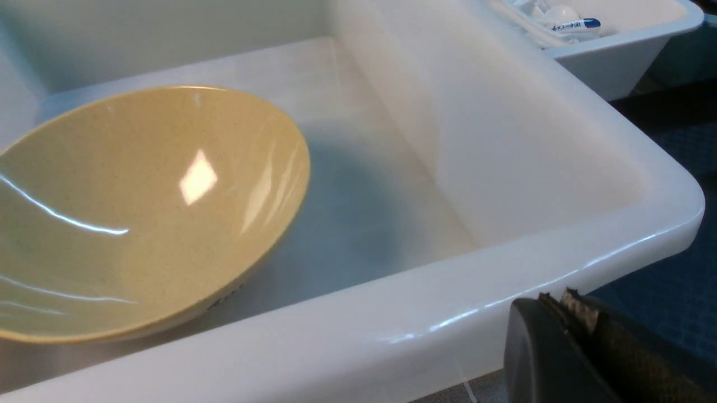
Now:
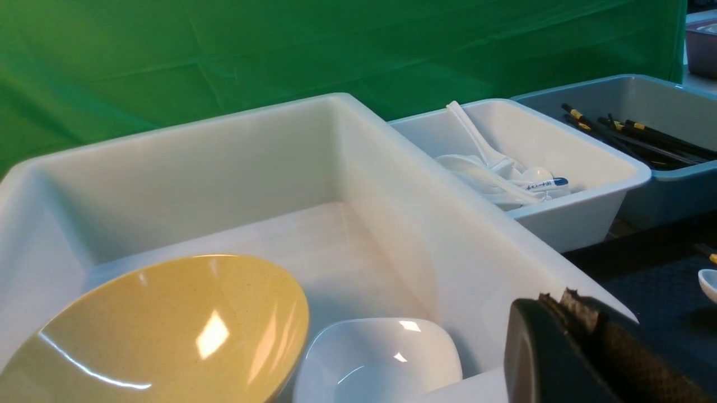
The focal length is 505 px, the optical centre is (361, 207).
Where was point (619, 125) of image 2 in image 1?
out of view
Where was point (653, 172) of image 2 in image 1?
[706, 16]
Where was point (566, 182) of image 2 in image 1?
[597, 24]
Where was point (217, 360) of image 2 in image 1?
[203, 207]
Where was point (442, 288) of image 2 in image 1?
[449, 140]
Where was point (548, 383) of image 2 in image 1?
on the gripper
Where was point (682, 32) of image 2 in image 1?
out of view
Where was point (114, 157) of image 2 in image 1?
out of view
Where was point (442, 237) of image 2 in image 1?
[457, 80]
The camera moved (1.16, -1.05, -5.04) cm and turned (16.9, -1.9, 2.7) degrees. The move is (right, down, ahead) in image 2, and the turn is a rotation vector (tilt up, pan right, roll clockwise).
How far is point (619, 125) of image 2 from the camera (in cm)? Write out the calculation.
Match in image 1: out of view, so can't triangulate
Depth by eye ≈ 72.8 cm
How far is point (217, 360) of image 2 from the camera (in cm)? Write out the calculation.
Match in image 1: (203, 207)
Lens distortion: small
Without the rotation = (203, 207) rotated by (-16.9, 1.9, -2.7) degrees = (218, 367)
Disparity in y = 367 − 360 = 7 px, too small to triangulate
Depth by eye ≈ 44.1 cm
